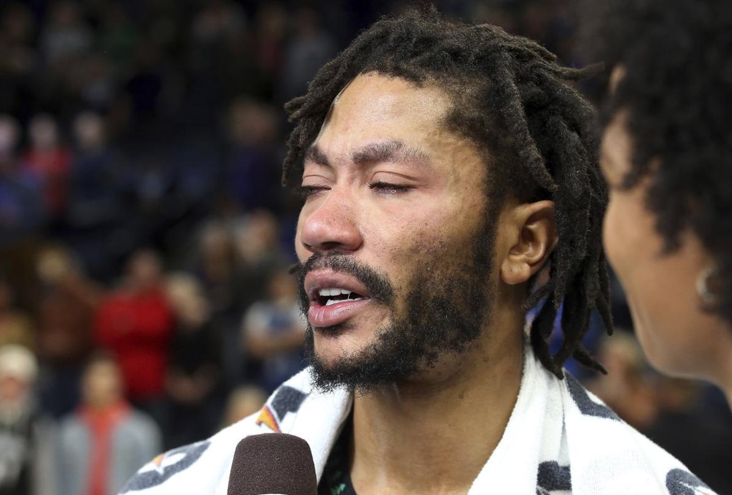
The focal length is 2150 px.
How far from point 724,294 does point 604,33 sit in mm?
463

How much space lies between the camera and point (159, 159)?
2305cm

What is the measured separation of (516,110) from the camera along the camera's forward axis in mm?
5227

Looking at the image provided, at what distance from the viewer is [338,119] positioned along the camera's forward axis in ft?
17.8

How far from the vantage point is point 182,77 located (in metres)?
24.0

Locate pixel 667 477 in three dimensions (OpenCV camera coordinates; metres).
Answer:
(0.72, 0.55, 5.12)

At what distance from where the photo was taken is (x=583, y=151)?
17.7 feet

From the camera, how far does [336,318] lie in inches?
198

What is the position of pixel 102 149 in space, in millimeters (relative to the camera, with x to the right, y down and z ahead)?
(-2631, -974, 21530)

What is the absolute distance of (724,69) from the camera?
10.6 ft

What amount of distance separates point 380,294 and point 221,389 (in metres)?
11.4

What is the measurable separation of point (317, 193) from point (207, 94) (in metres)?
18.3

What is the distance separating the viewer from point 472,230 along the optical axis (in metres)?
5.17

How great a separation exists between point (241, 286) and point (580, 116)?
11633mm

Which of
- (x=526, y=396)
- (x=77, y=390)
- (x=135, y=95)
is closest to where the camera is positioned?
(x=526, y=396)

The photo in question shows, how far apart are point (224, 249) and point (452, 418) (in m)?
12.4

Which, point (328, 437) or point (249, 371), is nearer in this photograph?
point (328, 437)

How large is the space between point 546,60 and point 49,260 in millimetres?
13353

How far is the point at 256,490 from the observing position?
4.46 metres

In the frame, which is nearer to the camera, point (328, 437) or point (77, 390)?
point (328, 437)

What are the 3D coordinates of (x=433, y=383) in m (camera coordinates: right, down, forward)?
(0.16, 0.33, 5.24)

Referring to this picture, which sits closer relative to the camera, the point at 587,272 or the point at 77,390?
the point at 587,272

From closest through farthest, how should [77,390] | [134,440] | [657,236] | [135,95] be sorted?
[657,236]
[134,440]
[77,390]
[135,95]
